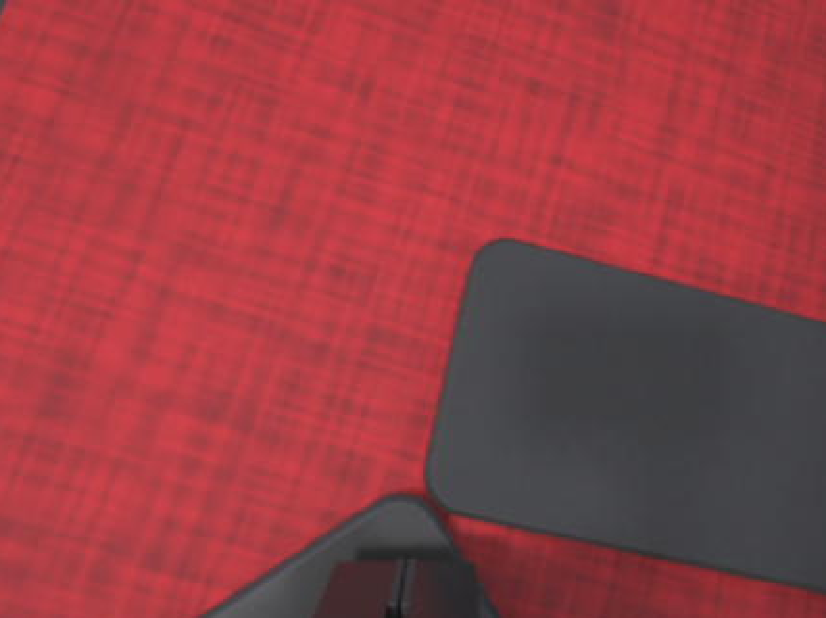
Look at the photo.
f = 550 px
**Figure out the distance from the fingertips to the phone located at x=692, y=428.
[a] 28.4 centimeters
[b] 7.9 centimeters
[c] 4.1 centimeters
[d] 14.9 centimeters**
[b]

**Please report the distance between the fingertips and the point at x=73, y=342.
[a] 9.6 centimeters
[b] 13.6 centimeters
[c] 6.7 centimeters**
[a]

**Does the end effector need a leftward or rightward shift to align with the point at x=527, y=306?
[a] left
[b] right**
[b]

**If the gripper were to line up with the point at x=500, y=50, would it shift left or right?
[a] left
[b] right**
[b]

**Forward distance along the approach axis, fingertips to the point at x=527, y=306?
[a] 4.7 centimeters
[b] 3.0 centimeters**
[b]

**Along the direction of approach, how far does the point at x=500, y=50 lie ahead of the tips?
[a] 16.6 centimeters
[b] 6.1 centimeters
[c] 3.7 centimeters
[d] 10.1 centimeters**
[b]

